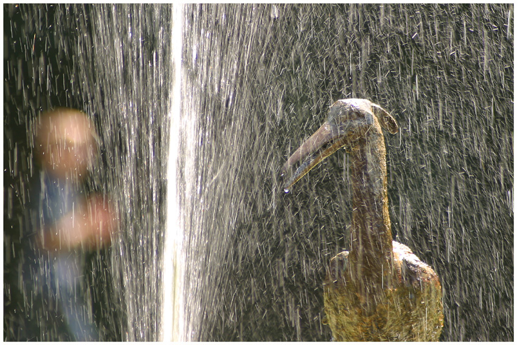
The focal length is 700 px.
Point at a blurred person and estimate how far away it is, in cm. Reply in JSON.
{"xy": [69, 215], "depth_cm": 216.7}
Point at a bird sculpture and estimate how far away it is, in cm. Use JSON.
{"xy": [373, 255], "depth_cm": 144.0}
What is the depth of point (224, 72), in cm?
241.2
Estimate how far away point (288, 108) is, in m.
2.38
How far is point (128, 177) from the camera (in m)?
2.34
